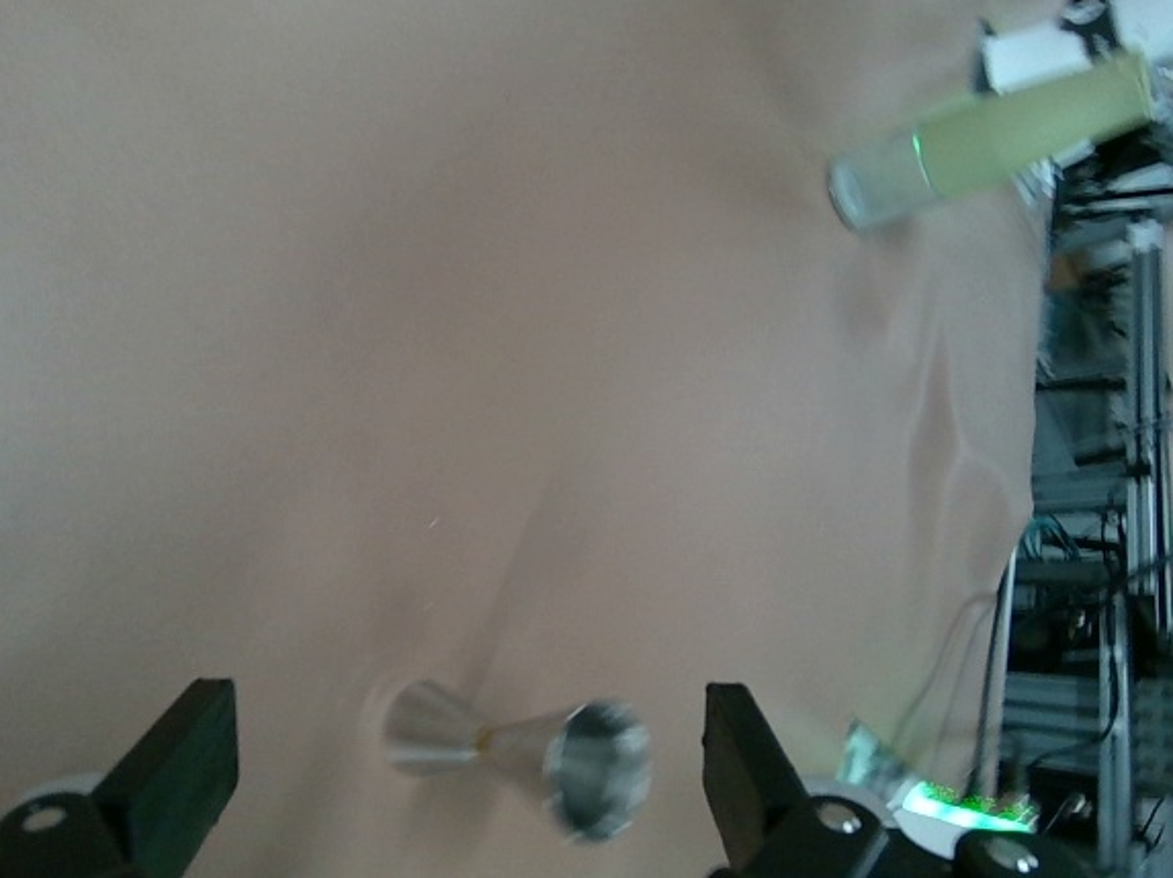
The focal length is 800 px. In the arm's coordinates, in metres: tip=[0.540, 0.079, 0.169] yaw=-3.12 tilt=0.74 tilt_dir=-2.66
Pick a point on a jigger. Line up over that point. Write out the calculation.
Jigger: at (580, 760)
Where the gripper would land: (195, 641)
Offset right in the picture: about 0.110 m
Offset up in the picture: about -0.044 m
Picture right, in the arm's axes = (cos(yaw), sin(yaw)) = (cos(-3.12), sin(-3.12)) = (-1.000, -0.022)
Picture up, in the arm's axes = (-sin(yaw), cos(yaw)) = (0.022, -1.000)
Move = offset right * picture right + offset up * picture up = 0.110 * (-1.000, -0.022) + (-0.044) * (0.022, -1.000) = (-0.111, 0.042) m
Goal = tip + move = (0.540, 0.079) + (-0.111, 0.042) = (0.429, 0.121) m
Length of the move = sqrt((-0.111)^2 + 0.042^2) = 0.119 m
Lined up already (within 0.02 m)? 0.119 >= 0.02, so no
